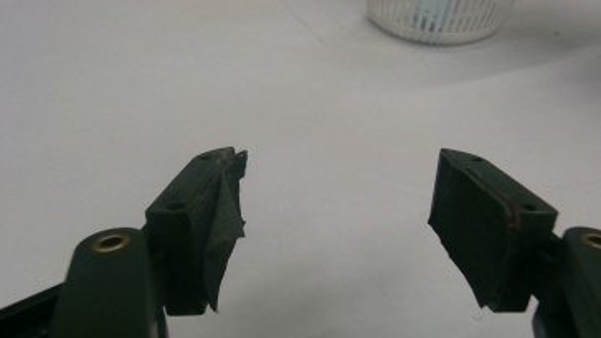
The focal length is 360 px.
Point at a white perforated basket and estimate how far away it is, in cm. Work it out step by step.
Position in the image: (443, 22)
Endpoints: (375, 22), (502, 22)
Apparent size = 502 − 375 = 127 px
Physical size ≈ 10.7 cm
Depth = focal length × physical size ÷ apparent size = 360 × 10.7 ÷ 127 = 30.3 cm
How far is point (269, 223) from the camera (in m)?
0.166
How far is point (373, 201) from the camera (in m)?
0.179
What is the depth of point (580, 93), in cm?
26.2
